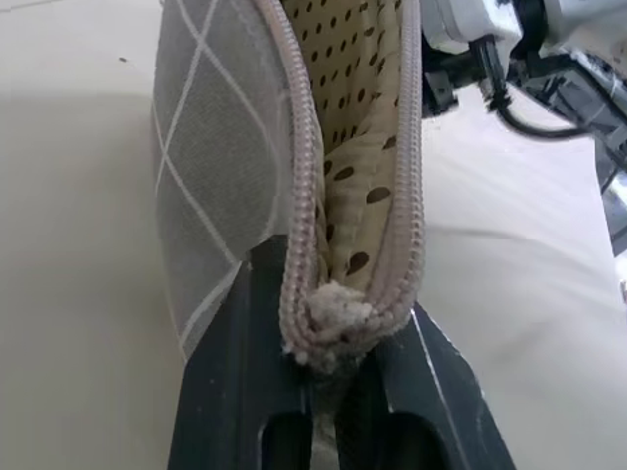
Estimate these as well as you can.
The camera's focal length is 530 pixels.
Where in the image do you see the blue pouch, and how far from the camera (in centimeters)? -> Not in the image
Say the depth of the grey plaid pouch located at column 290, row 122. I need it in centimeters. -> 8.7 centimeters
